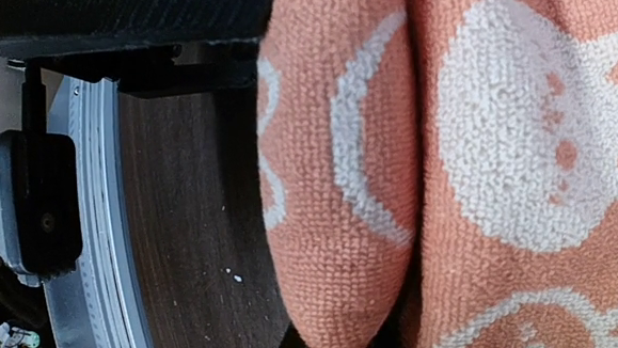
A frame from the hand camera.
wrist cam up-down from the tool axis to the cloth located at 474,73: Up: 71 mm.
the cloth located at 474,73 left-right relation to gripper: Right.
